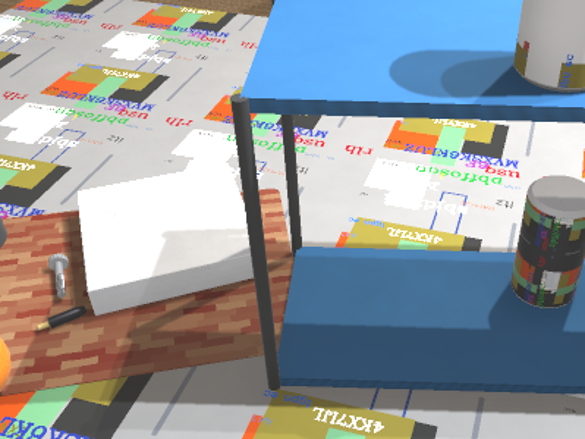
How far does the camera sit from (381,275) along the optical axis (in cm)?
73.9

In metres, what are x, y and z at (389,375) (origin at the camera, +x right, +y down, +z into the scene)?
(0.088, 0.141, 0.633)

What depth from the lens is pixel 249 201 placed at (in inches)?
20.28

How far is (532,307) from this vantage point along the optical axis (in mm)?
686

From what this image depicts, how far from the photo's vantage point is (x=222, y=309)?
73.1 cm

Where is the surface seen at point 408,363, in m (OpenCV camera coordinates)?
(0.107, 0.133, 0.642)

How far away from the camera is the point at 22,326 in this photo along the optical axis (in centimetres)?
73.1

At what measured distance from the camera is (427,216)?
831mm

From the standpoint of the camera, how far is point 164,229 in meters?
0.78

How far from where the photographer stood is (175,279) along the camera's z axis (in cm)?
73.6

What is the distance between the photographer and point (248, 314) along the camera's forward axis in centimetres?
72.2
